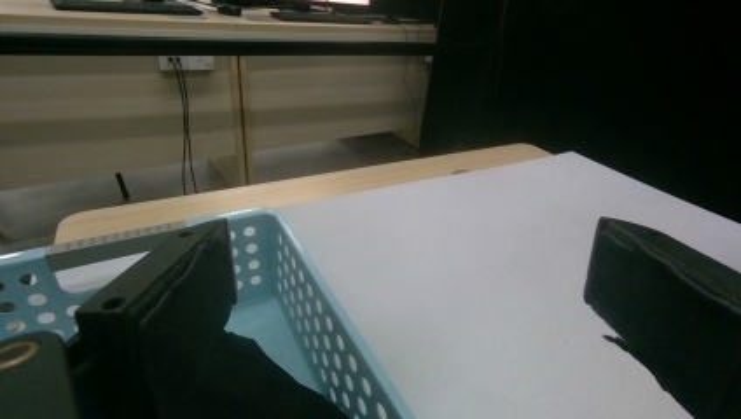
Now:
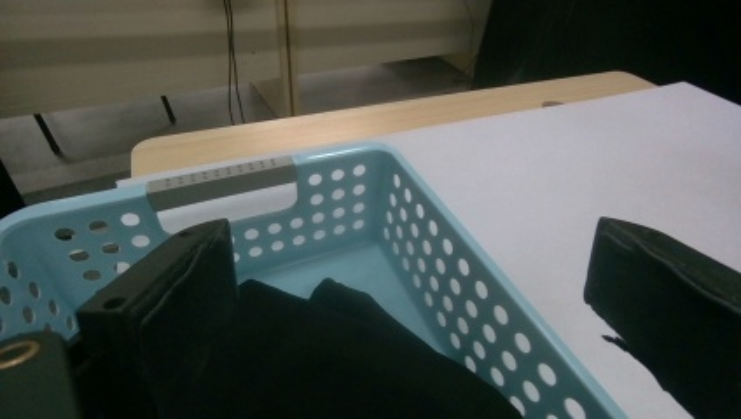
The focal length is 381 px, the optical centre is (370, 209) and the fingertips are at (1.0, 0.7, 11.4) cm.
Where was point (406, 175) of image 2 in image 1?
[284, 233]
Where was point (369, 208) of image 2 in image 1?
[264, 265]
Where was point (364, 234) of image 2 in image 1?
[262, 289]
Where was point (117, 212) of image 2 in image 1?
[15, 272]
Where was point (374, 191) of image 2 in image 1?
[267, 249]
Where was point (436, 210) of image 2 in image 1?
[301, 260]
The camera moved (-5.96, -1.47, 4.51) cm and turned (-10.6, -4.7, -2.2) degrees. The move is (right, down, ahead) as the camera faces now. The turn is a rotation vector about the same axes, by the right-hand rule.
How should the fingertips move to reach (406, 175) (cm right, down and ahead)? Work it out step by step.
In image 1: (284, 233)
Lens distortion: small
Corrected for the turn = (284, 233) rotated by (10.6, 4.7, 2.2) degrees = (316, 160)
Shift in x = 316 - 406 = -90 px
Pixels from centre = 316 - 370 = -54 px
Depth = (focal length * move right - pixels from centre * move ahead) / shift = (381 * (-5.96) - (-54) * 4.51) / (-90) = (-2270.76 - (-243.54)) / (-90) = -2027.22 / (-90) = 22.5 cm
Right of the camera = (x - centre x) * depth / focal length = (406 - 370) * 22.5 / 381 = 2.1 cm
Down from the camera = (y - centre y) * depth / focal length = (175 - 209) * 22.5 / 381 = -2.0 cm
Offset = (right, down, depth) - fingertips = (2.1, -2.0, 22.5) - (1.0, 0.7, 11.4) = (1.1, -2.7, 11.1) cm
Would the fingertips close on that exact spot? no
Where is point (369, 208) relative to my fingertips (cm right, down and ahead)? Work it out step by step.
In image 1: (264, 265)
Lens distortion: small
Corrected for the turn = (264, 265) rotated by (10.6, 4.7, 2.2) degrees = (297, 190)
Shift in x = 297 - 369 = -72 px
Pixels from centre = 297 - 370 = -73 px
Depth = (focal length * move right - pixels from centre * move ahead) / shift = (381 * (-5.96) - (-73) * 4.51) / (-72) = (-2270.76 - (-329.23)) / (-72) = -1941.53 / (-72) = 27.0 cm
Right of the camera = (x - centre x) * depth / focal length = (369 - 370) * 27.0 / 381 = -0.1 cm
Down from the camera = (y - centre y) * depth / focal length = (208 - 209) * 27.0 / 381 = -0.1 cm
Offset = (right, down, depth) - fingertips = (-0.1, -0.1, 27.0) - (1.0, 0.7, 11.4) = (-1.1, -0.8, 15.6) cm
Would the fingertips close on that exact spot? no
